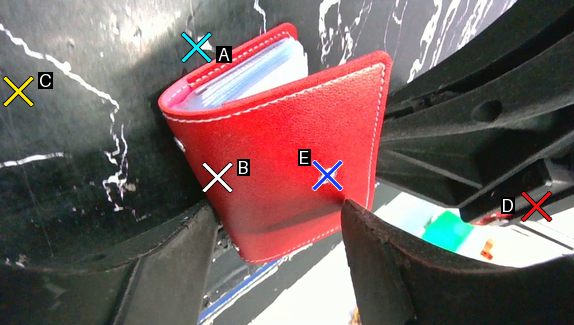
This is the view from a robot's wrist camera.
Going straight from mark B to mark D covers 5.2 inches.
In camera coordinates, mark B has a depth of 4.3 inches.
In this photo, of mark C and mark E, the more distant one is mark E.
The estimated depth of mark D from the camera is 4.8 inches.
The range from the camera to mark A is 4.3 inches.
